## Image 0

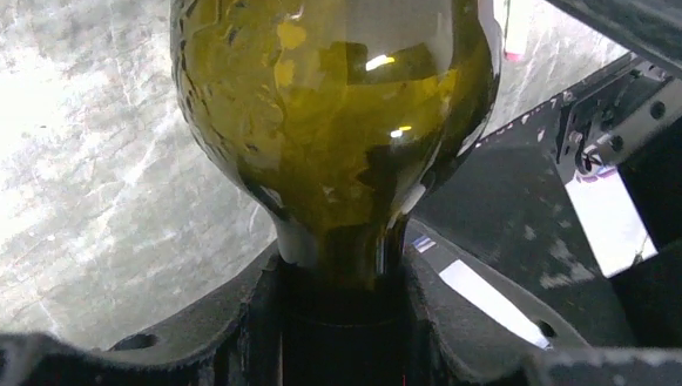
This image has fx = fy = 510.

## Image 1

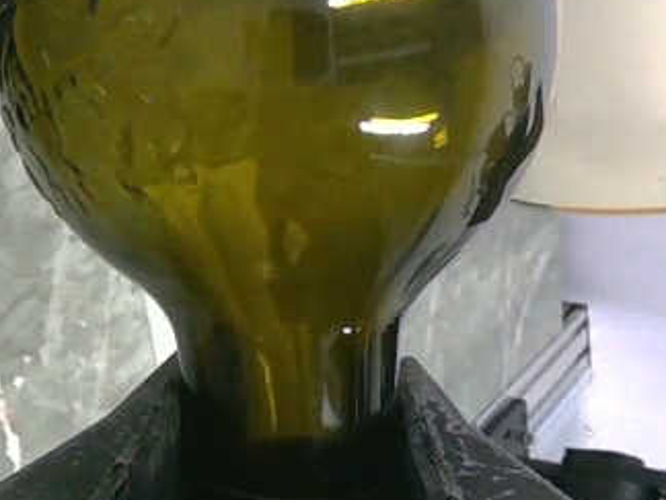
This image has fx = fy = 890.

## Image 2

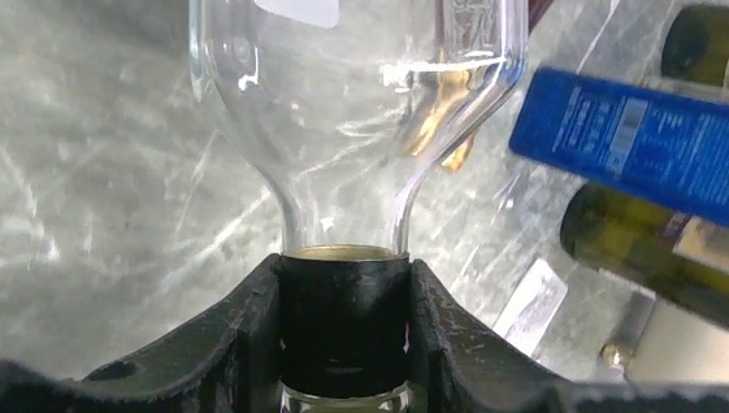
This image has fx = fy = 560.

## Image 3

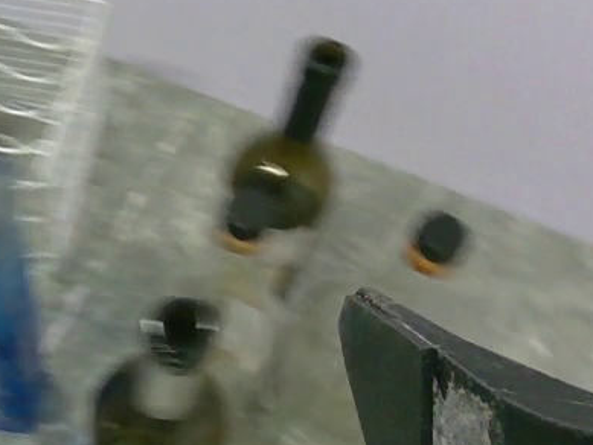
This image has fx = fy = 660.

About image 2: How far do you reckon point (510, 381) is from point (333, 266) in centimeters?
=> 6.3 centimeters
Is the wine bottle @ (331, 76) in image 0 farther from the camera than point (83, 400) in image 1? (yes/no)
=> No
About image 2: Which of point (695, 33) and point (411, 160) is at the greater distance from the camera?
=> Point (695, 33)
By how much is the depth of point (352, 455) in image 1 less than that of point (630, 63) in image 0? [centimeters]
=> 38.9 centimeters
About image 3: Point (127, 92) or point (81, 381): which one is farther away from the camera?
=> Point (127, 92)
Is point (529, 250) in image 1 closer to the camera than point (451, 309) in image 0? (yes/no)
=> No
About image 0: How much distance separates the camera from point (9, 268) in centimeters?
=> 21.5 centimeters
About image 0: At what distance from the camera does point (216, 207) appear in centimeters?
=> 26.5 centimeters
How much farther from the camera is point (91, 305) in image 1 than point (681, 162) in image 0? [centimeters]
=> 19.6 centimeters
